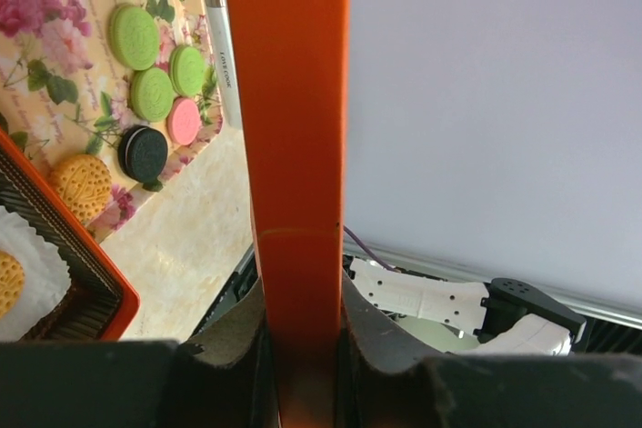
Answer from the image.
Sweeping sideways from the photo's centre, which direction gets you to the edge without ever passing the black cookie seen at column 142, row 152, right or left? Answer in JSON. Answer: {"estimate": "right"}
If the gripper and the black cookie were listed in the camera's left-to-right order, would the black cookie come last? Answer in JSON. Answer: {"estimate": "no"}
